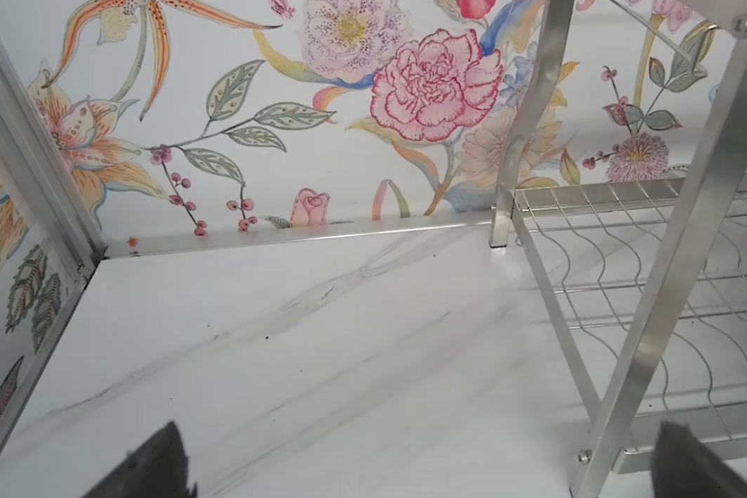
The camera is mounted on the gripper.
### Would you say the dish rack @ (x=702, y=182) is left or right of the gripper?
Right

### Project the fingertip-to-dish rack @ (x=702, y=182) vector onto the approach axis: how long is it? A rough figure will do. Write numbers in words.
Twelve centimetres

